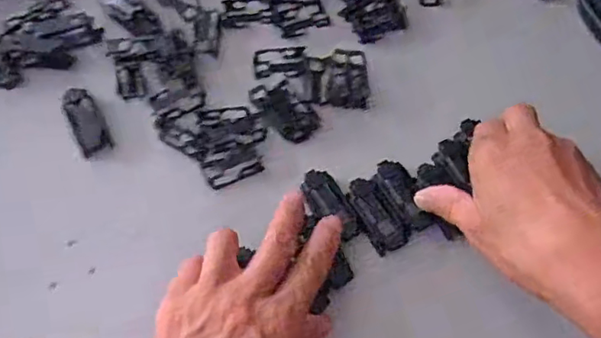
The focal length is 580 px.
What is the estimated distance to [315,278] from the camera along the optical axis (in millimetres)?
321

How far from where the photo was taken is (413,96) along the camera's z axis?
1.393 ft

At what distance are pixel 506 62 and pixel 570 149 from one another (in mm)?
153

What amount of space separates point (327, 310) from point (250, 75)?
0.578 ft

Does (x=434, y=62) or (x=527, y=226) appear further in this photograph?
(x=434, y=62)

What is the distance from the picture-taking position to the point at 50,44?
0.42 metres

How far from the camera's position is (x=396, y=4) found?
1.453 ft

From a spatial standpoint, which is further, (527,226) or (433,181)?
(433,181)

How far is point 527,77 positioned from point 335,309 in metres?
0.23

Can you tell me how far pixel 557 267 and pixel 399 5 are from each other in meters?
0.24

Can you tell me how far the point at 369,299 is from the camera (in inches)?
14.15

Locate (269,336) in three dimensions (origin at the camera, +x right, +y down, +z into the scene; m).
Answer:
(-0.015, 0.083, 0.288)

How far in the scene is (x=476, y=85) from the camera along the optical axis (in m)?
0.44

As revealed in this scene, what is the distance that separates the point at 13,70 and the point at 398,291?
31.3 cm

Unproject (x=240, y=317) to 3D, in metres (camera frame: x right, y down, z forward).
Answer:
(-0.030, 0.073, 0.286)

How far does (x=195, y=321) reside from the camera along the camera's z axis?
289 millimetres

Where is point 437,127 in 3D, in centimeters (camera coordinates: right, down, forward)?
(9.8, -3.0, 41.9)

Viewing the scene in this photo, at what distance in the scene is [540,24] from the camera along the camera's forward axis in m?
0.45

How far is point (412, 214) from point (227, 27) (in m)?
0.20

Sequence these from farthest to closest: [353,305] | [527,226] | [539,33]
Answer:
[539,33] → [353,305] → [527,226]

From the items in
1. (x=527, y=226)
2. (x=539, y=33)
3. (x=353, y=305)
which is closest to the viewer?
(x=527, y=226)

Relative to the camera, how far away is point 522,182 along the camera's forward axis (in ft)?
0.98
